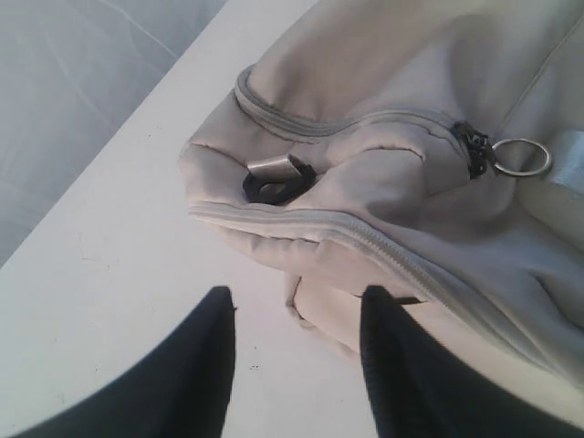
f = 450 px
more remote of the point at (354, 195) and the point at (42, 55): the point at (42, 55)
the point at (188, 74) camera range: 613 millimeters
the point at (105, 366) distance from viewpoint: 458 millimeters
